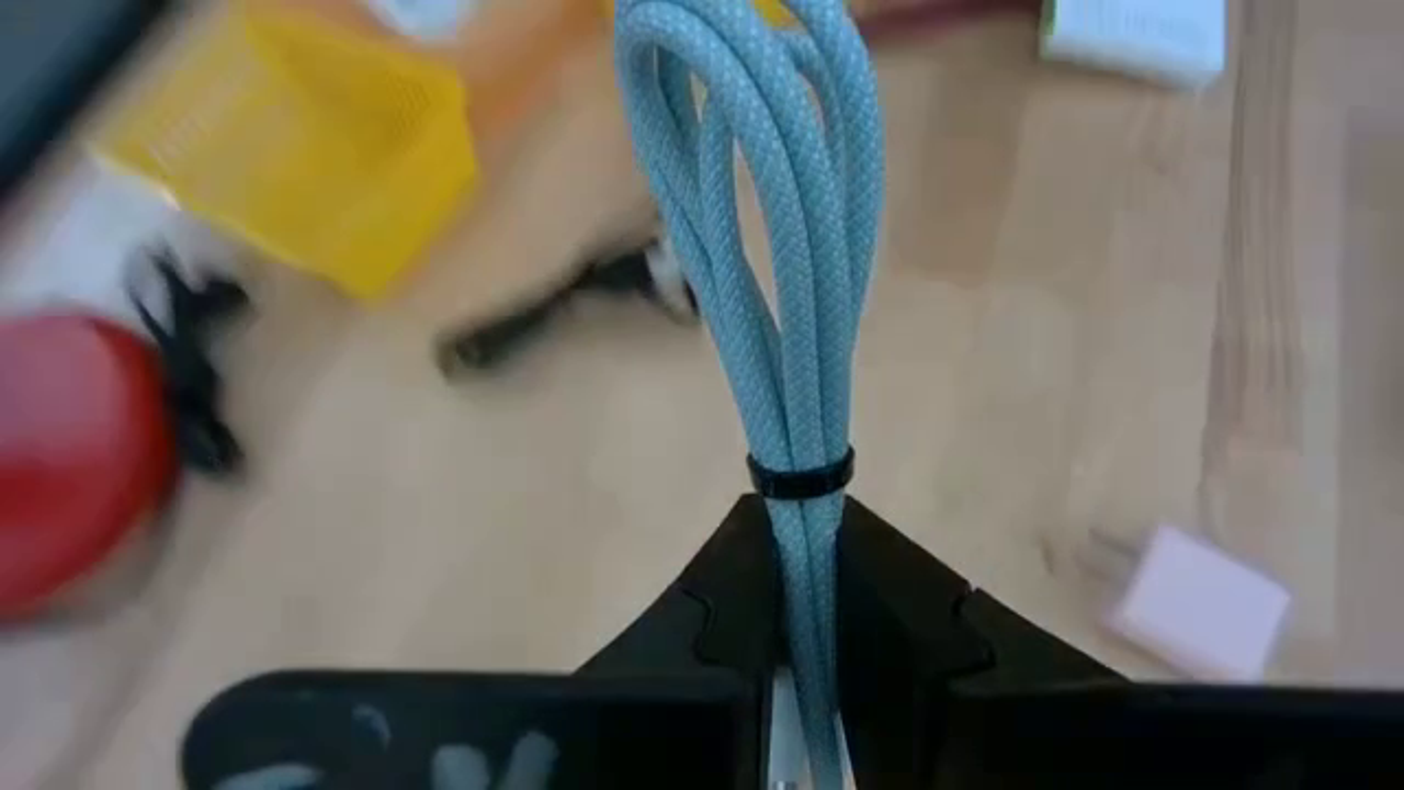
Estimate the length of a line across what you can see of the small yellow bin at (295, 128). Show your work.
Actual size: about 15.3 cm
Edges: (176, 59), (450, 212)
Apparent size = sqrt((450 - 176)^2 + (212 - 59)^2) = 314 px
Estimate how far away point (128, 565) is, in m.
0.296
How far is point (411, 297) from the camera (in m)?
0.339
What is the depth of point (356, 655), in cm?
27.4
